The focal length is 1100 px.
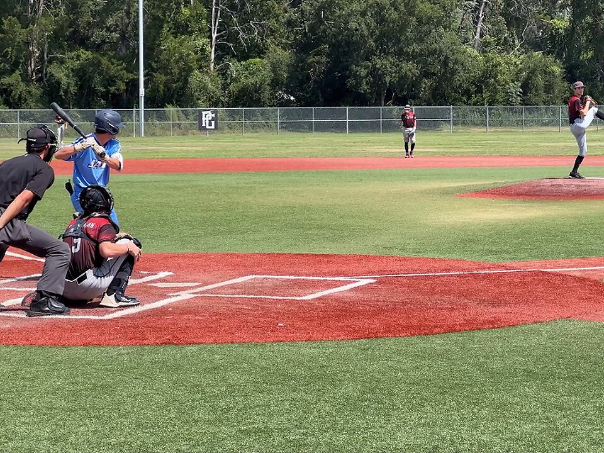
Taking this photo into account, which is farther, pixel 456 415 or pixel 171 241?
pixel 171 241

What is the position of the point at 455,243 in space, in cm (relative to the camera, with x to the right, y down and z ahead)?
(212, 24, 1510)

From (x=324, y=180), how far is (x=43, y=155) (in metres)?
18.7

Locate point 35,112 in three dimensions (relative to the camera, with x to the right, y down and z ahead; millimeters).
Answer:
(-15001, -6430, 61868)

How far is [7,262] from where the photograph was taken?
1342cm

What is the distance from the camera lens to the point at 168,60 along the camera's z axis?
72.3m

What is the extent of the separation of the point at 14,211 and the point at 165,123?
54.5 m

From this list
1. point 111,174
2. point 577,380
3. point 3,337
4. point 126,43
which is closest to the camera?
point 577,380

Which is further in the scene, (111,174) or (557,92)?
(557,92)

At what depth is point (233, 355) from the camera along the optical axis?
7751mm

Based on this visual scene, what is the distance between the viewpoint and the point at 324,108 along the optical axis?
6699 centimetres

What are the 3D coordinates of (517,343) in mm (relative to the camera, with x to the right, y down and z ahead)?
(1610, 876, 8172)

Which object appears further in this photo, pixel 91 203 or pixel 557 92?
pixel 557 92

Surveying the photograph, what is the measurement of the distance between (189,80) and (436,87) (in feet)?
56.6

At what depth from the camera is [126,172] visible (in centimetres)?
3174

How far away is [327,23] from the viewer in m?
76.0

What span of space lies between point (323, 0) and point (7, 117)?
24.6 m

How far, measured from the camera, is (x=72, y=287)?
9.70m

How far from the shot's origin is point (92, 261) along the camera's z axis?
9659 mm

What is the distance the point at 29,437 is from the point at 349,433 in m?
1.68

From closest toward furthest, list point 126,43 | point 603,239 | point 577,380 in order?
1. point 577,380
2. point 603,239
3. point 126,43

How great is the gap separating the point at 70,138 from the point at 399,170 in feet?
96.9

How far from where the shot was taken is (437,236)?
15888 mm
